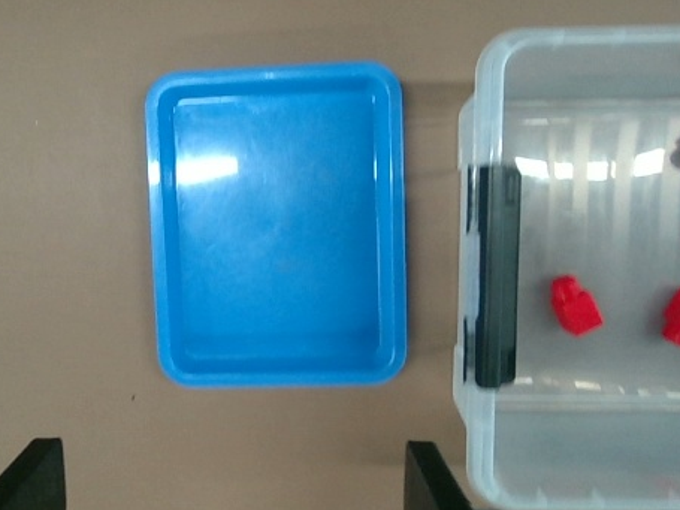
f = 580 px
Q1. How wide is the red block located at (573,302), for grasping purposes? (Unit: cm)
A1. My estimate is 4.0 cm.

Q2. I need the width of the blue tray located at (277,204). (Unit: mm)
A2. Somewhere near 263 mm.

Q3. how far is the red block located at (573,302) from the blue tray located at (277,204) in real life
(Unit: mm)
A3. Straight line: 320 mm.

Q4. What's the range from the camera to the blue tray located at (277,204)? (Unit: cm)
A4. Its depth is about 62.8 cm.

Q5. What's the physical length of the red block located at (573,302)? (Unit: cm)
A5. 6.1 cm, roughly.

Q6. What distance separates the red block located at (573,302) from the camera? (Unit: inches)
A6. 23.0 in or so.

